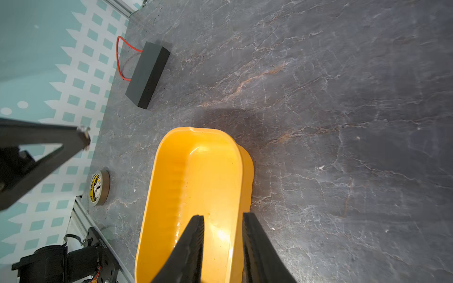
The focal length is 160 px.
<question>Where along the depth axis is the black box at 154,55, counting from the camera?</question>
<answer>41.9 cm</answer>
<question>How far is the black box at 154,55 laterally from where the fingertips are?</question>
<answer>left by 18.4 cm</answer>
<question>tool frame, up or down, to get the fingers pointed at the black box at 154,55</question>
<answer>up</answer>
